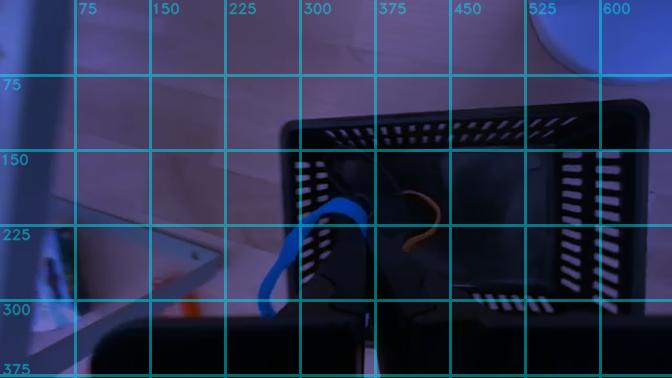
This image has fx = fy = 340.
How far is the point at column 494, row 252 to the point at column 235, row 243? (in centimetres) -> Around 16.8 cm.
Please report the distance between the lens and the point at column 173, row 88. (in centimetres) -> Around 23.9 cm.
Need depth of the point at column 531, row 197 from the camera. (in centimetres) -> Around 19.2 cm.
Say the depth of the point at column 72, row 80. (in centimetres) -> Around 25.7 cm.
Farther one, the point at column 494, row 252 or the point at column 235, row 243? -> The point at column 235, row 243.
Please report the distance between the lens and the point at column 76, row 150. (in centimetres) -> Around 26.2 cm.
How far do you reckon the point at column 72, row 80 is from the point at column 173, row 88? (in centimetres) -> Around 8.9 cm.
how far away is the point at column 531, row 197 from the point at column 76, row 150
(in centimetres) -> Around 32.1 cm.
